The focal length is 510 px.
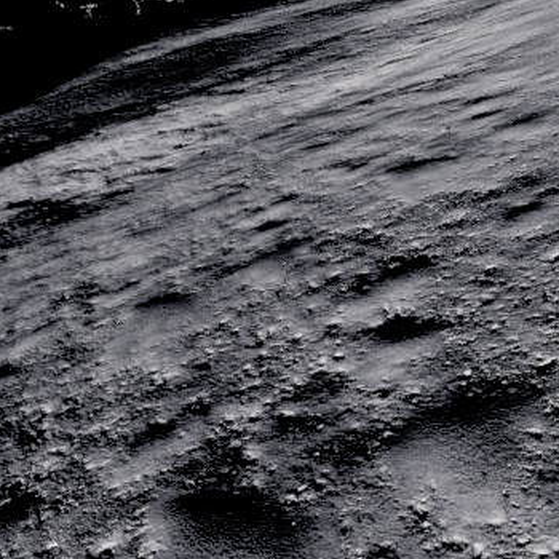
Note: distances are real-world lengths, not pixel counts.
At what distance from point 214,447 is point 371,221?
358 cm

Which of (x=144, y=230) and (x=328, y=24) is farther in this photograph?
(x=328, y=24)

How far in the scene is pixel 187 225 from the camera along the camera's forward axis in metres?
9.90

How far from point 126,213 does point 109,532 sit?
10390 mm

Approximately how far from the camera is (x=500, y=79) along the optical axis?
33.3ft

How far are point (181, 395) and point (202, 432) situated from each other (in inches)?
27.9

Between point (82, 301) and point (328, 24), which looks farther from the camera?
point (328, 24)

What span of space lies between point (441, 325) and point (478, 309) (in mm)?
327

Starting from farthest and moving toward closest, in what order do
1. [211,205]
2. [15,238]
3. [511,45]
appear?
1. [15,238]
2. [511,45]
3. [211,205]

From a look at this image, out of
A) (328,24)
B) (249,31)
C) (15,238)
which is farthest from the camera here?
(249,31)

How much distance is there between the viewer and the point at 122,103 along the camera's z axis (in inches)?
1513

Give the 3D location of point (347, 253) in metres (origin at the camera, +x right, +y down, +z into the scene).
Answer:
(0.82, -0.30, 5.93)

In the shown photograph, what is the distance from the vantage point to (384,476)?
299cm

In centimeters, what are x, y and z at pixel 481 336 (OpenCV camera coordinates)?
(153, 43, 364)

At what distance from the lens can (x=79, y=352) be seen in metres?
6.89

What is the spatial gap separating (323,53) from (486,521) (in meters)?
29.9

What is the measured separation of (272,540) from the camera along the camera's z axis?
9.85ft

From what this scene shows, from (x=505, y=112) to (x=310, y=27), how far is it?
36393 mm

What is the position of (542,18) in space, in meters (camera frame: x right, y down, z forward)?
(7.92, -7.84, 14.87)

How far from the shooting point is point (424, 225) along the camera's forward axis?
5.66 m

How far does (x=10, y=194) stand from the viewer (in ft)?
76.0

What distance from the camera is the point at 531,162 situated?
5884 millimetres
